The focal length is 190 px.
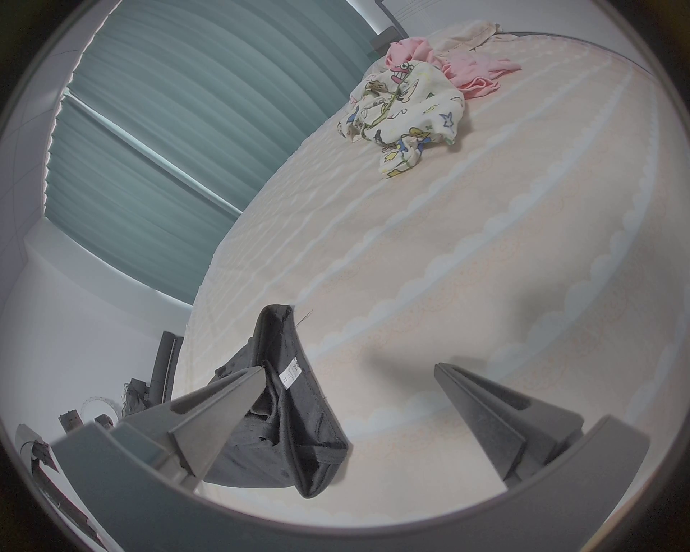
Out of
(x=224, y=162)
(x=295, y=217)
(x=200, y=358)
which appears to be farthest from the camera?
(x=224, y=162)

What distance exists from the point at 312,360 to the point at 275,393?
59 millimetres

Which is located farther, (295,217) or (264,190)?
(264,190)

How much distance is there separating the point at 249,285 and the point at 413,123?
403mm

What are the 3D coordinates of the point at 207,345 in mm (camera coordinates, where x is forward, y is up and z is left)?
(432, -195, 383)

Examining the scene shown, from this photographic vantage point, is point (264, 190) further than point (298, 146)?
No

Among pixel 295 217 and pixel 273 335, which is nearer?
pixel 273 335

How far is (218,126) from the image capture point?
945 millimetres

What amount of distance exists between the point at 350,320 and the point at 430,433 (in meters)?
0.108

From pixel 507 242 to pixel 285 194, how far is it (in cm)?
56.7

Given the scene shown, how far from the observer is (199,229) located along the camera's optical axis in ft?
4.732

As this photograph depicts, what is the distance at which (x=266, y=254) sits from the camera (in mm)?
389

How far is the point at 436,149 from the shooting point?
0.622 feet

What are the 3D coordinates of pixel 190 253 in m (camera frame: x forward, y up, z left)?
(1.569, 0.238, 1.577)

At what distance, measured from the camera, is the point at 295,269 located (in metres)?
0.271

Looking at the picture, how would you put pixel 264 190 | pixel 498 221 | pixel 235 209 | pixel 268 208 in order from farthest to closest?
pixel 235 209 > pixel 264 190 > pixel 268 208 > pixel 498 221

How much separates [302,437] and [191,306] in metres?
2.730

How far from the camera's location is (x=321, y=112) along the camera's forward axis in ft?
3.568

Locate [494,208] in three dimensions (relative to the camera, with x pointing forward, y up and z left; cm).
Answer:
(11.8, 5.4, -11.9)

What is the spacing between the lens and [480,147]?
147 mm

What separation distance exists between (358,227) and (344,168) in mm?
187

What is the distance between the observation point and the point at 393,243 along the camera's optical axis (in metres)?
0.172

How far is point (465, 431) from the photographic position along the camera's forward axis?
0.074 metres
